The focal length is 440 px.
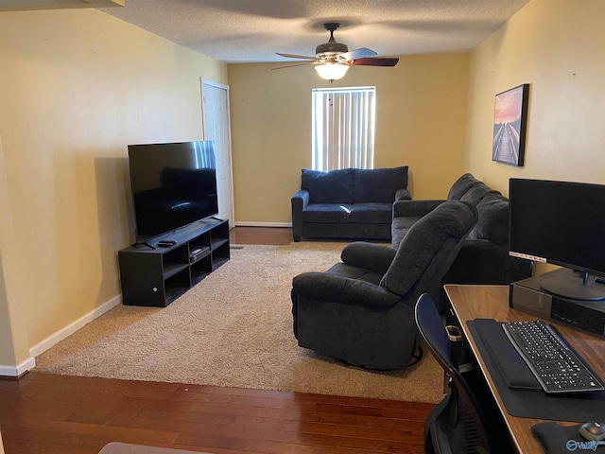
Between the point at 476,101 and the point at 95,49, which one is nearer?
the point at 95,49

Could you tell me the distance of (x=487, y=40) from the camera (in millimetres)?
5008

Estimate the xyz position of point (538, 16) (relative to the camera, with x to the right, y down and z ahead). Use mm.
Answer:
(1795, -1601, 3361)

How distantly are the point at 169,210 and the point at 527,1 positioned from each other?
3.49 m

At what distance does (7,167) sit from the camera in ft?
8.94

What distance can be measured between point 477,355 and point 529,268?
2058 mm

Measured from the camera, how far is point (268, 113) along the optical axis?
6676 mm

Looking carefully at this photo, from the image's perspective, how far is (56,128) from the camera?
3.12 meters

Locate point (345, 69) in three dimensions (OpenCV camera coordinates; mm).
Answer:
(418, -1530, 4293)

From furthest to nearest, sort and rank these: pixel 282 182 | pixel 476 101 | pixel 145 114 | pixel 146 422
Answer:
pixel 282 182 > pixel 476 101 > pixel 145 114 > pixel 146 422

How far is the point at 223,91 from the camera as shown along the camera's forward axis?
6.50 metres

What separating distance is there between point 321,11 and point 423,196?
3.49 meters

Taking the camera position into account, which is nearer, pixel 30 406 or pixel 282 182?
pixel 30 406

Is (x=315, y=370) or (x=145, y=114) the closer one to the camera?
(x=315, y=370)

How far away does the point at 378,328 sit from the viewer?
262 centimetres

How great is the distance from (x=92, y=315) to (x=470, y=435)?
314 cm

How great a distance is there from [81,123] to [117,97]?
0.55 metres

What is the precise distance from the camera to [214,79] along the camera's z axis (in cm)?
609

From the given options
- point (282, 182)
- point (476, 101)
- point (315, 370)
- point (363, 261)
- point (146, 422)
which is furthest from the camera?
point (282, 182)

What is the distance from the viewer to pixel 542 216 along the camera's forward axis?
6.10 feet

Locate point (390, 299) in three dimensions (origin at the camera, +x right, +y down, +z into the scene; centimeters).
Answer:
(51, 42, 254)

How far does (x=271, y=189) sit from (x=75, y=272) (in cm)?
386

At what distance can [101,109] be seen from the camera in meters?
3.60
